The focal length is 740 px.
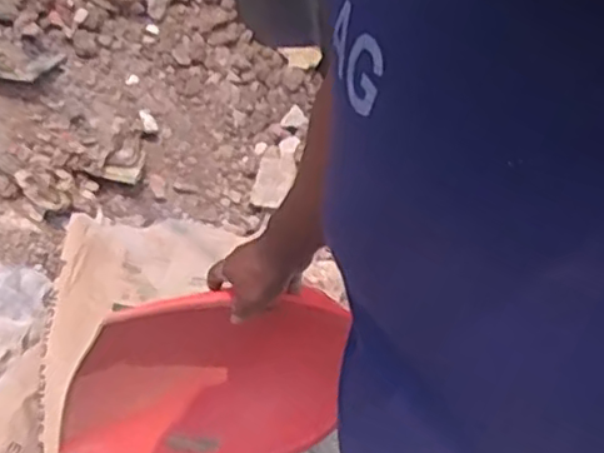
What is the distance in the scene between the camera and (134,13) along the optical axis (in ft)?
6.14

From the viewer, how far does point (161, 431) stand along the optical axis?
114.2 cm

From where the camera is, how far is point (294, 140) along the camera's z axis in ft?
6.15

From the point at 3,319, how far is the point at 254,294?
2.722 ft

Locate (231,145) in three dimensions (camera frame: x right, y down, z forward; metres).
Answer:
(-0.168, -0.189, 1.863)

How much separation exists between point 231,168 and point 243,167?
0.096 ft

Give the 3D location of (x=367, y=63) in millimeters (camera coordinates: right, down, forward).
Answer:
(26, -63, 299)

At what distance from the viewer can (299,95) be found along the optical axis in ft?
6.45

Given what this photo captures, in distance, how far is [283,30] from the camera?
193.1cm

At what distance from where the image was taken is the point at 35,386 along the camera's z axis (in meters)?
1.37

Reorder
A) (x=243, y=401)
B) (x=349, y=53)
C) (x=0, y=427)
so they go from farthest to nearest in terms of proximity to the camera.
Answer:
(x=0, y=427)
(x=243, y=401)
(x=349, y=53)

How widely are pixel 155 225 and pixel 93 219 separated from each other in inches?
6.07

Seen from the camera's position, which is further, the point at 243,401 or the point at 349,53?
the point at 243,401

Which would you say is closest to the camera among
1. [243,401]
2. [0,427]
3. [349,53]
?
[349,53]

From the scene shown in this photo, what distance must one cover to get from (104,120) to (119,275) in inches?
14.23

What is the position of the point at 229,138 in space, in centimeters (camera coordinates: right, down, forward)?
(-17.4, -20.8, 187.3)

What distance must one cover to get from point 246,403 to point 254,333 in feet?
0.66

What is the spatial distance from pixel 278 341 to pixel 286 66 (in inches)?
42.68

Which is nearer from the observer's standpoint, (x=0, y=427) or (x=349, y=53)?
(x=349, y=53)

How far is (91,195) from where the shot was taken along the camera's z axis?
1612 millimetres

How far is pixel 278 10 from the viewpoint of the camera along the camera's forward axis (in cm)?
187.4

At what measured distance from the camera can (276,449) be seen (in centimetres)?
117.4
